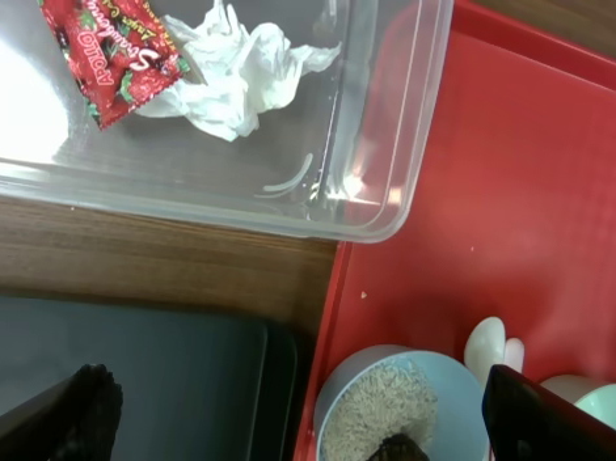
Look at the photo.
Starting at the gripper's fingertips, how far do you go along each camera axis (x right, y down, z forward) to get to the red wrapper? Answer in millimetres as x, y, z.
[-95, -134, 119]
